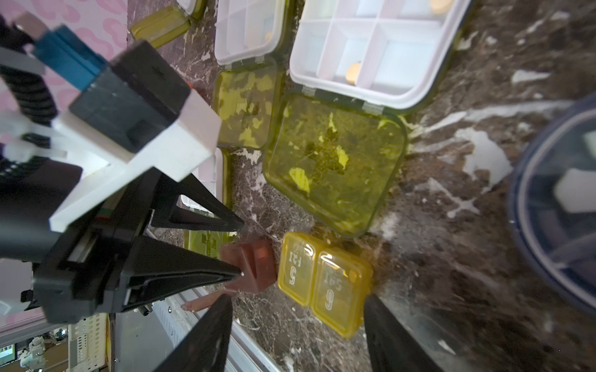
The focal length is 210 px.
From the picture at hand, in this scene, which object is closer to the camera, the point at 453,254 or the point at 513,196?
the point at 513,196

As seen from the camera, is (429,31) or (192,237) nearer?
(429,31)

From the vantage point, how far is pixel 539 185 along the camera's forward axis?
7.4 cm

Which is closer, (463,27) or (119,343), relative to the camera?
(463,27)

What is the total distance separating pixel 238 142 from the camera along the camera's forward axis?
214mm

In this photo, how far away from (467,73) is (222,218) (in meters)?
0.18

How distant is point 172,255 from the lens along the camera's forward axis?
0.422ft

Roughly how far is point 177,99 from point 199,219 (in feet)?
0.43

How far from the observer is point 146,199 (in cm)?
13.4

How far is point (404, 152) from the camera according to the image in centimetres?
11.0

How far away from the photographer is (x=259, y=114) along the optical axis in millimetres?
193

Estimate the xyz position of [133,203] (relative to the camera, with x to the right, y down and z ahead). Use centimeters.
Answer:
(-10.0, 1.0, 12.9)

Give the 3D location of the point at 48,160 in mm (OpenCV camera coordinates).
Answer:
(-143, -14, 121)

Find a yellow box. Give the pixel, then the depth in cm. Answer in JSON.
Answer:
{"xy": [322, 284], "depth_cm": 12.3}

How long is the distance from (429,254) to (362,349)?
0.246ft

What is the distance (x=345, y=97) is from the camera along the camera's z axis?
0.407 ft

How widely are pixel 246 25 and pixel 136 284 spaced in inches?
7.54

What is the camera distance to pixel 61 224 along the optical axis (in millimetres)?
107
